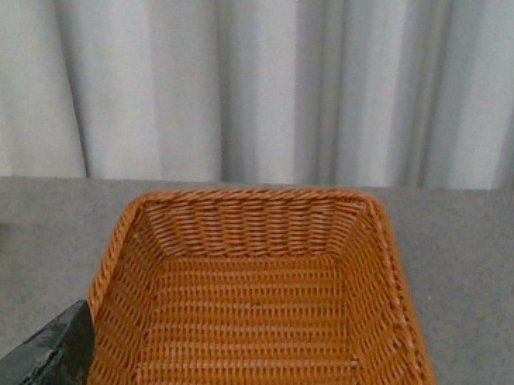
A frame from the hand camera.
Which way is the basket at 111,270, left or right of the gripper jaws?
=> left
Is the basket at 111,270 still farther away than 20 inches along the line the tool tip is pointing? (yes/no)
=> No
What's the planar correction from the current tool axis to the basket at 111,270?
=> Left 5.2 inches and down 8.3 inches
